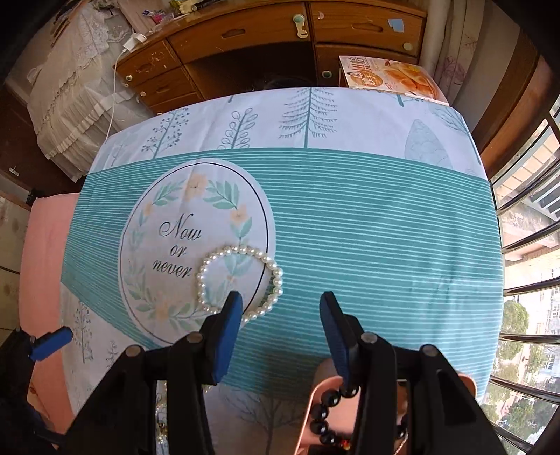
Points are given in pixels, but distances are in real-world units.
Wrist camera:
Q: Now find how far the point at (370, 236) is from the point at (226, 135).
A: My estimate is 19.2 centimetres.
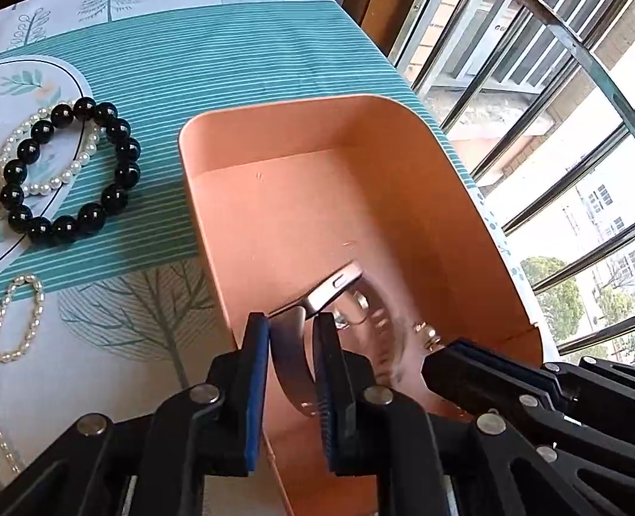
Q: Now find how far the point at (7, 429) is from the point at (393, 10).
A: My estimate is 85.8 centimetres.
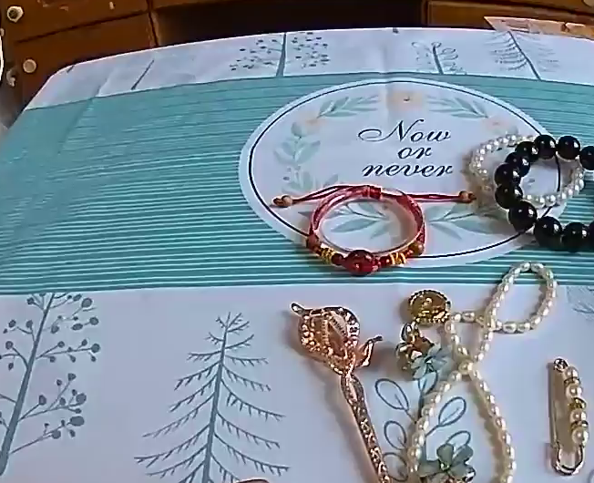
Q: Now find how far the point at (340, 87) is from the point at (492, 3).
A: My estimate is 64.6 centimetres.
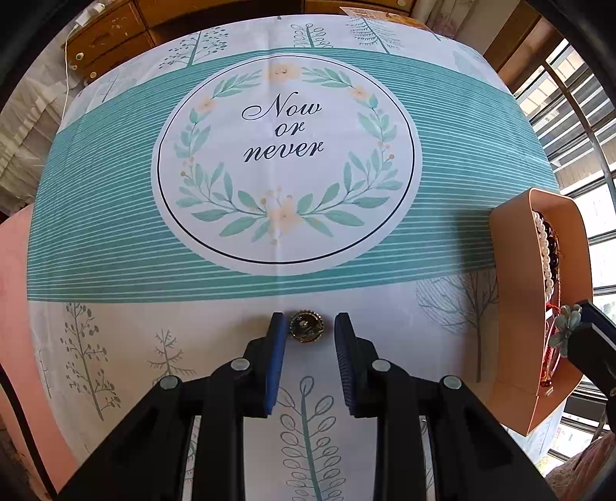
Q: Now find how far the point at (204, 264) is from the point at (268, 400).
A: My estimate is 9.2 centimetres.
